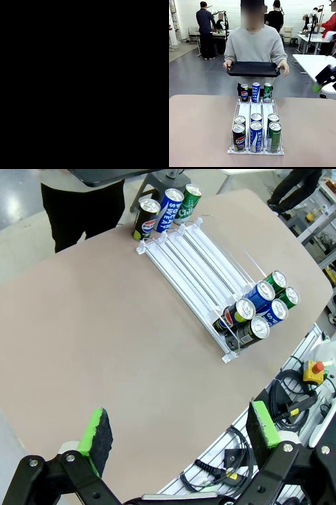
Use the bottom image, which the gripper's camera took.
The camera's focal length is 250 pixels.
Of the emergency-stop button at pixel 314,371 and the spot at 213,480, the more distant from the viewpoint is the emergency-stop button at pixel 314,371.
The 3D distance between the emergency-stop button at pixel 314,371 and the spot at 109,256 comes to 79 cm.
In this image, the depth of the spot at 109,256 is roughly 62 cm.
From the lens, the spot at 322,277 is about 93 cm away.
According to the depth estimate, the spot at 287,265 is 85 cm from the camera.
